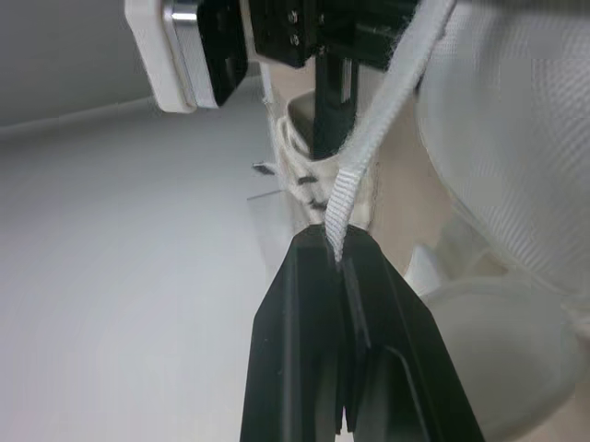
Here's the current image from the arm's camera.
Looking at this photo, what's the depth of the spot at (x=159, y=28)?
4.9 inches

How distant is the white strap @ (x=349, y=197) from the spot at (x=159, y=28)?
3.8 inches

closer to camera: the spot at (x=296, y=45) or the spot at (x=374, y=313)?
the spot at (x=374, y=313)

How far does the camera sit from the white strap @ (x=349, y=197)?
3.1 inches

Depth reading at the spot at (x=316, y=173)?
13.0 inches

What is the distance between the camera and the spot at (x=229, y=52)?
5.9 inches

